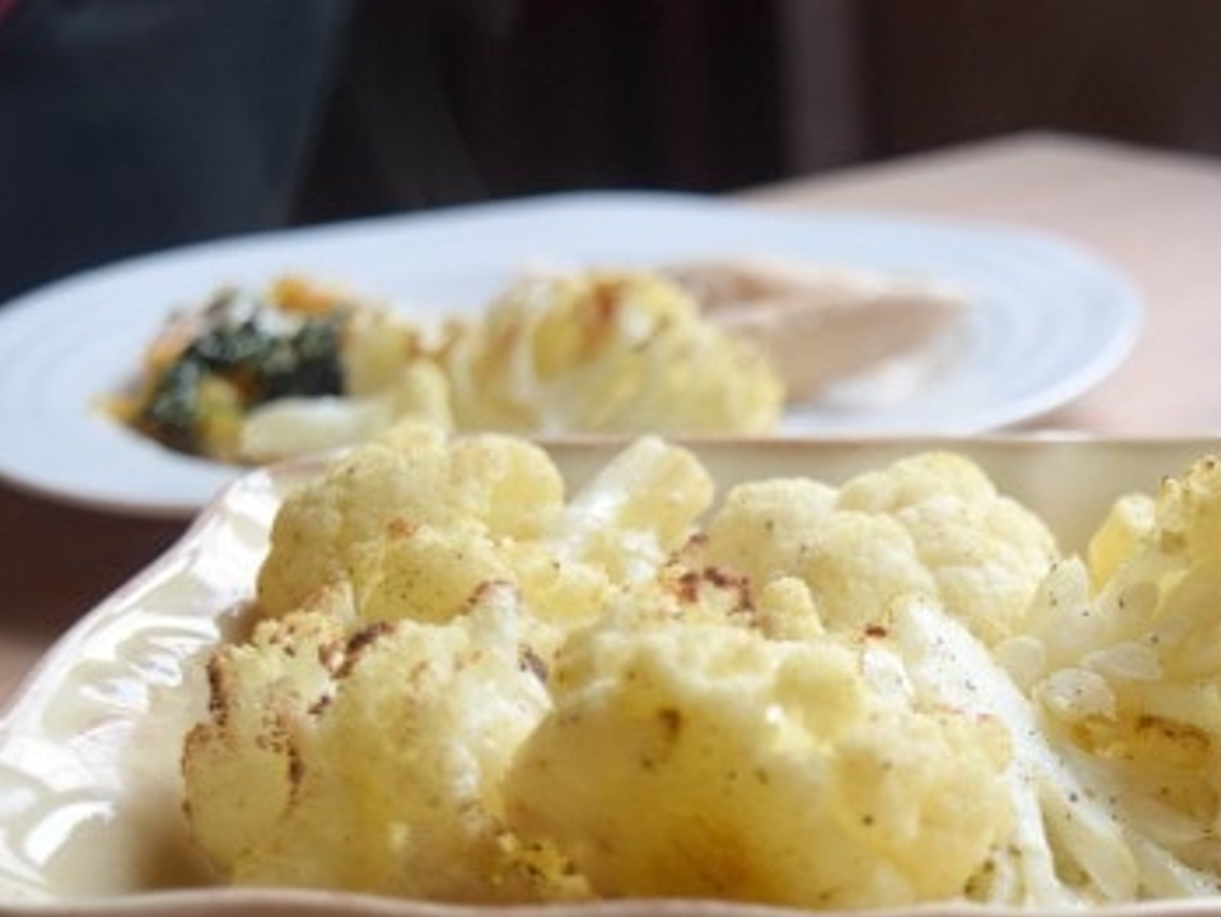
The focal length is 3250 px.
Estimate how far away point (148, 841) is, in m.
0.438
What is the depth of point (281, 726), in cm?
43.1
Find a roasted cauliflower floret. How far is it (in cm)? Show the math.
Pixel: (757, 768)
Endpoints: (530, 736), (1009, 810)
Apparent size = √((1009 − 530)² + (810 − 736)²) = 485 px
Real size ≈ 6.0 cm
Distance = focal length × real size ÷ apparent size = 3250 × 6.0 ÷ 485 = 40.2 cm
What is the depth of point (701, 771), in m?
0.400
